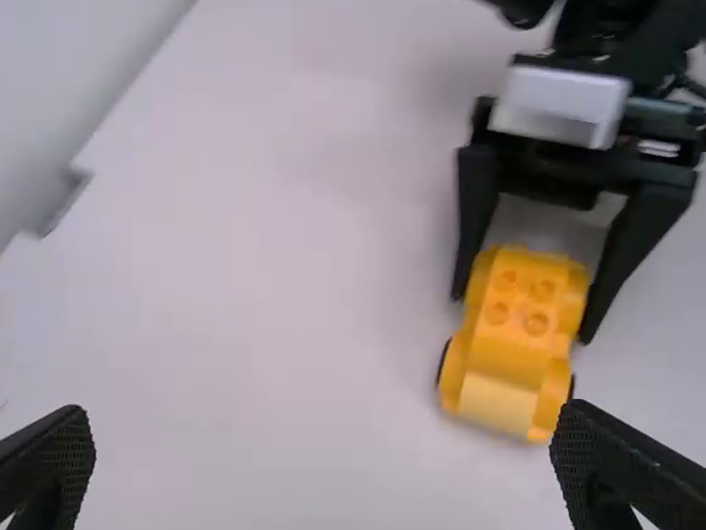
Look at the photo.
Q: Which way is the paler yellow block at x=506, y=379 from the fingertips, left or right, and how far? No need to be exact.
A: right: 8 centimetres
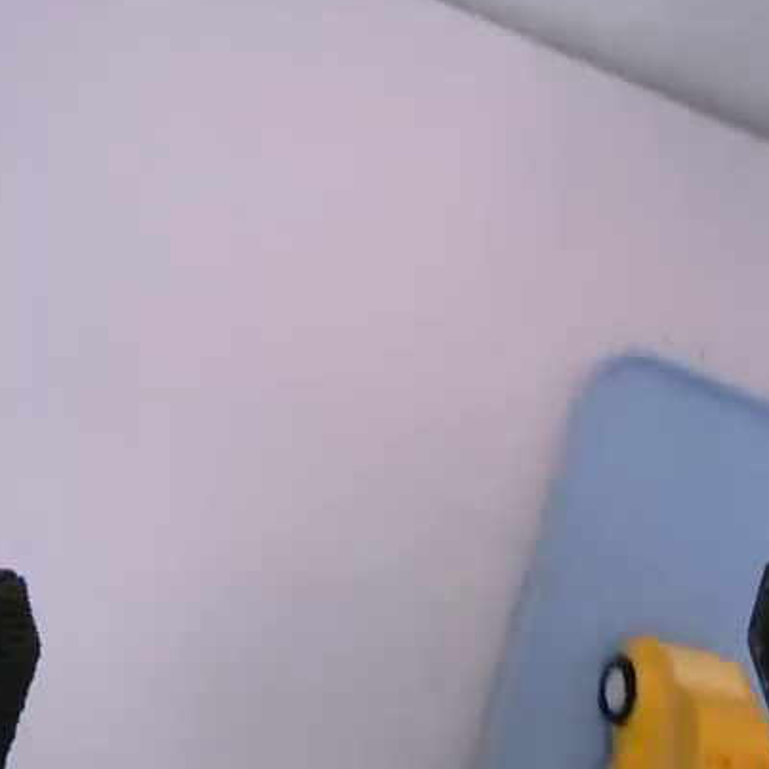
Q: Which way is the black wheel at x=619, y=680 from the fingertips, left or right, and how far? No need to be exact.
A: right: 10 centimetres
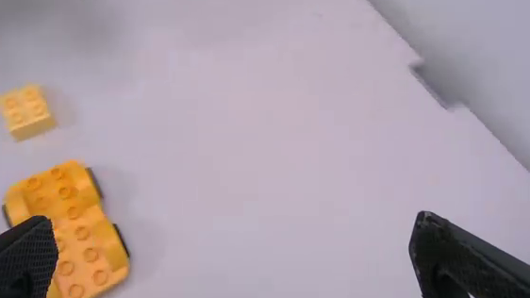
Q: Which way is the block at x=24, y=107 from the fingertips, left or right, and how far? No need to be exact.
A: left: 16 centimetres
